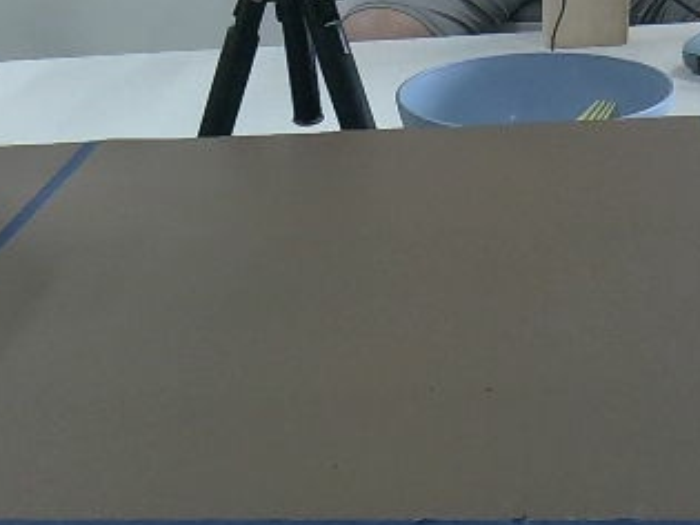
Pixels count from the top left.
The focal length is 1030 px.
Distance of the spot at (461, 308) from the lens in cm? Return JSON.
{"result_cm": 45.0}
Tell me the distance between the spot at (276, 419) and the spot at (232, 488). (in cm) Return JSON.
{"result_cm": 4.3}
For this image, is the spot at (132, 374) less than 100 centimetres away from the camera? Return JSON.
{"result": true}
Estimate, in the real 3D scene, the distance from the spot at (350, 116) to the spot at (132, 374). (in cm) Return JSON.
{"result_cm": 33.6}
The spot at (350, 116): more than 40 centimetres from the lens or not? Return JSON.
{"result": true}
